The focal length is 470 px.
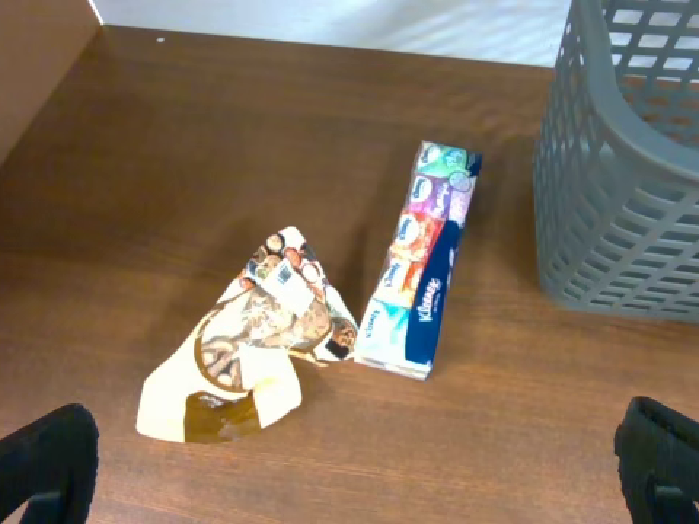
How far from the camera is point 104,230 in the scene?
0.577 m

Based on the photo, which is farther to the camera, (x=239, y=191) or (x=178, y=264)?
(x=239, y=191)

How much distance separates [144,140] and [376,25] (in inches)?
14.25

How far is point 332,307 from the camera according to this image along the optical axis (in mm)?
483

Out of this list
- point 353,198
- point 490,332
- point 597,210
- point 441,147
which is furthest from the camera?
point 353,198

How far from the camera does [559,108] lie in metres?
0.410

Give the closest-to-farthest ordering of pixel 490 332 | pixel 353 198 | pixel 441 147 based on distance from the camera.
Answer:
pixel 490 332 < pixel 441 147 < pixel 353 198

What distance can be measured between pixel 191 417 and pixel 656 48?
564 millimetres

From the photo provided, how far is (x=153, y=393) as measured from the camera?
411 millimetres

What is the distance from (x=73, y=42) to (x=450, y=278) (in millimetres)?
668

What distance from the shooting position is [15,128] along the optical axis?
0.651m

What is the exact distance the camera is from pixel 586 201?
0.341 meters

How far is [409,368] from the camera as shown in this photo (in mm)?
437

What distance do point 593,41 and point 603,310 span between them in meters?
0.290

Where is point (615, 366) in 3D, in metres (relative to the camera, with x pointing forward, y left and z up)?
(0.462, -0.270, -0.106)

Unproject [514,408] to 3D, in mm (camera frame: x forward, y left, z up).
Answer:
(450, -161, -142)

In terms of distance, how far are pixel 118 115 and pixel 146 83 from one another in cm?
6.8

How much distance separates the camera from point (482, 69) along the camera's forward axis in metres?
0.682

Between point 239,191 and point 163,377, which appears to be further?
point 239,191

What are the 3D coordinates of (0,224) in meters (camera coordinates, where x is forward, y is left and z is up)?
(0.590, 0.418, 0.045)

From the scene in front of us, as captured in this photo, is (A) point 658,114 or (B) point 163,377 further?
(A) point 658,114

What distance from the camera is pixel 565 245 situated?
40.6 cm

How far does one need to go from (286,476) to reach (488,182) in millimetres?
403
